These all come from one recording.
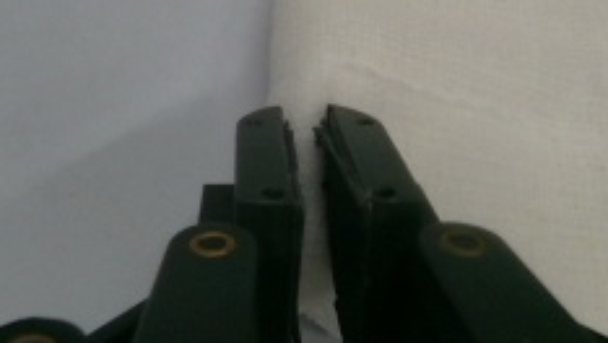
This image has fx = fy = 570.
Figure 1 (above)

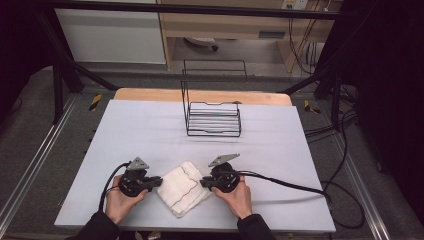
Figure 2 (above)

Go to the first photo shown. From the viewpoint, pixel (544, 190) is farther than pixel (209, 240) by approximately 1.6 inches.
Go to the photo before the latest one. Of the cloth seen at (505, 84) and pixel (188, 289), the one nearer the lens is pixel (188, 289).
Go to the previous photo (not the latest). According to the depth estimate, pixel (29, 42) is 4.7 inches from the camera.
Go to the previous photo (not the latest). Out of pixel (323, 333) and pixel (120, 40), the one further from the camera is pixel (120, 40).
